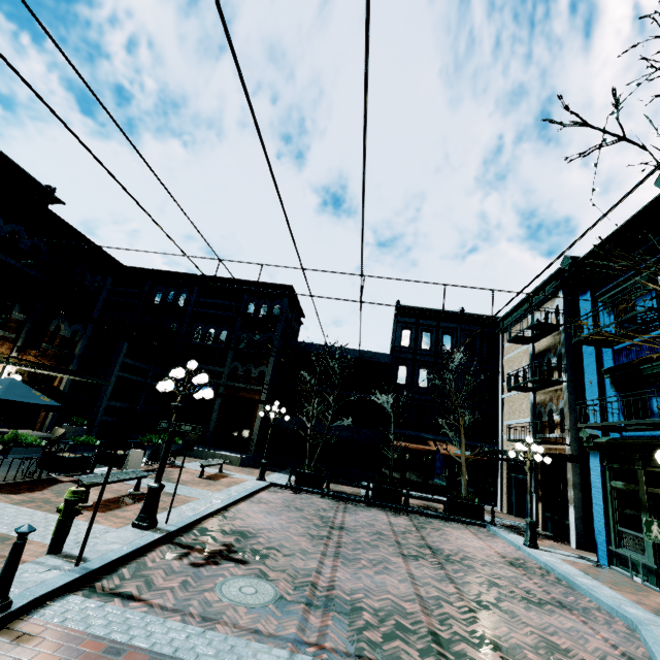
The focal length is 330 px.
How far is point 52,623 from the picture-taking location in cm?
392

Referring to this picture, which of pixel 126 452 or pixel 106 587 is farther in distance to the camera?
pixel 126 452

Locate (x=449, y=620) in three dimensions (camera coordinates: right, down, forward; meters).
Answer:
(2.05, 4.99, 5.67)

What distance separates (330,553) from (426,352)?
1995cm

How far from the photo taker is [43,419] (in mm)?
15844

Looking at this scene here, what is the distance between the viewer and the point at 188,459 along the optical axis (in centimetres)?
1828

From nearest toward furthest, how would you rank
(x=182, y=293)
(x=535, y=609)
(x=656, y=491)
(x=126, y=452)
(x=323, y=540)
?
1. (x=535, y=609)
2. (x=323, y=540)
3. (x=656, y=491)
4. (x=126, y=452)
5. (x=182, y=293)

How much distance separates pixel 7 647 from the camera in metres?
3.46

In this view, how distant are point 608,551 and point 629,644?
6124mm

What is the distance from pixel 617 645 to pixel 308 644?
573 centimetres

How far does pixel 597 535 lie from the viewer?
438 inches

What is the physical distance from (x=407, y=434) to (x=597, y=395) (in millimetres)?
13425

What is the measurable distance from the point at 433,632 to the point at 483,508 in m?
11.2

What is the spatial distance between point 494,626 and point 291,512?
6.93 metres

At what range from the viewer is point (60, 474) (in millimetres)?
10000

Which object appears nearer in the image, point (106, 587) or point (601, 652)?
point (106, 587)

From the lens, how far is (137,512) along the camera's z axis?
8.09m

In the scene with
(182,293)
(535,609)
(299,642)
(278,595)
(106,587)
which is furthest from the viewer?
(182,293)

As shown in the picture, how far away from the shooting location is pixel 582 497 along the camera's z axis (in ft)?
43.2

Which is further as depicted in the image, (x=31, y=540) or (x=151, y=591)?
(x=31, y=540)

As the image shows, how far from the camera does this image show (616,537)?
10.7 m

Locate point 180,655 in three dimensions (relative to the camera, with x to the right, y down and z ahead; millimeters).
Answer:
(-1702, 3717, 3770)

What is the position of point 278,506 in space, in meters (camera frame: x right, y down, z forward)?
(-1.79, 6.21, 11.59)
